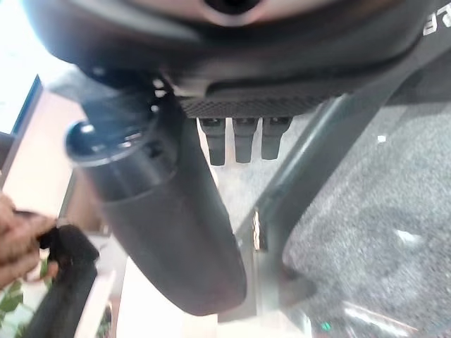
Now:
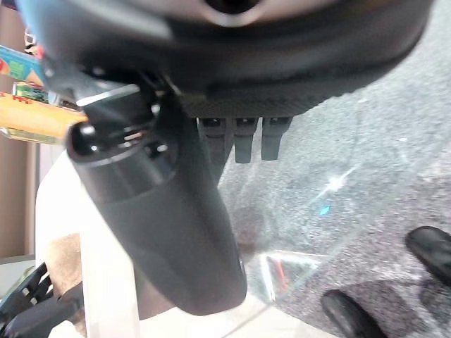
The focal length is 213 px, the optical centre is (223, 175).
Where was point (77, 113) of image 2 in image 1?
hidden
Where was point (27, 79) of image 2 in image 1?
hidden
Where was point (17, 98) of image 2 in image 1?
hidden
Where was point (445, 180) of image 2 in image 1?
out of view
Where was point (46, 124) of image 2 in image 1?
hidden
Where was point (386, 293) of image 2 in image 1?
out of view
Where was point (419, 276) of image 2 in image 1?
out of view
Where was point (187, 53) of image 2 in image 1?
on the gripper
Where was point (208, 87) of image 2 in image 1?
on the gripper
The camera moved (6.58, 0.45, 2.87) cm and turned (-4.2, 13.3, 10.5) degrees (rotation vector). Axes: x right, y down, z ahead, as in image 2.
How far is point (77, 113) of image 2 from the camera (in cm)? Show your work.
Match in image 1: hidden, so can't triangulate
Depth by eye: about 48.4 cm
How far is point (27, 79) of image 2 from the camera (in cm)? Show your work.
Match in image 1: hidden, so can't triangulate
Depth by eye: about 53.4 cm
